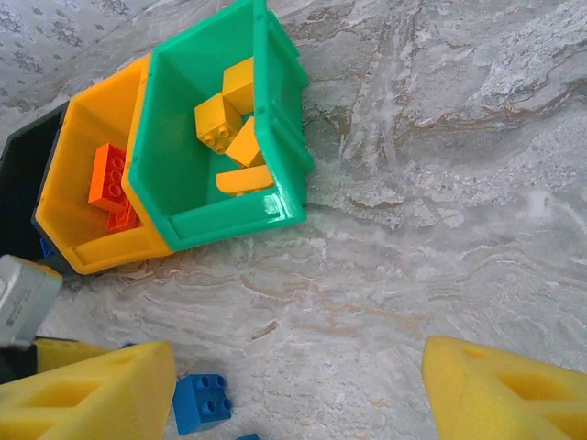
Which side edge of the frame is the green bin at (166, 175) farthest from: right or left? Right
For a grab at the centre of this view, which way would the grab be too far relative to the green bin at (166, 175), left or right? Right
